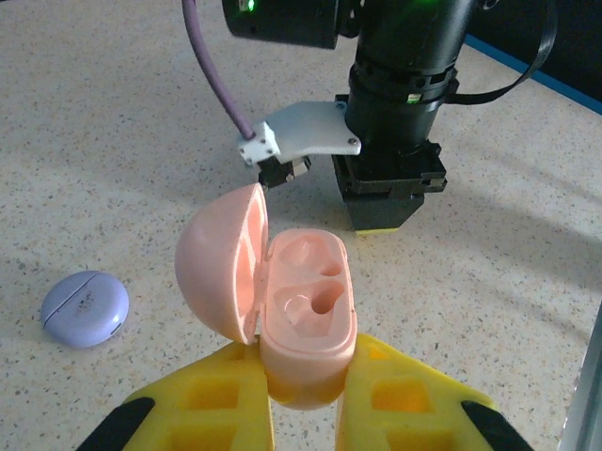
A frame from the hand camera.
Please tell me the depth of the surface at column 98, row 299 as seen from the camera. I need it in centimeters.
Roughly 22.9 centimeters.
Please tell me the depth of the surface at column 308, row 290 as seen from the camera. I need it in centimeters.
Roughly 8.5 centimeters.
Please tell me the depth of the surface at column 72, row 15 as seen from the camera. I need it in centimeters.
Roughly 44.3 centimeters.
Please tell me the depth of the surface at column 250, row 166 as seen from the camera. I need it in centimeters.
Roughly 23.9 centimeters.
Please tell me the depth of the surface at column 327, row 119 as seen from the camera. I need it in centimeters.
Roughly 24.6 centimeters.
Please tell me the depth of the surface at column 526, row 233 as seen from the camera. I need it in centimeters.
Roughly 35.5 centimeters.
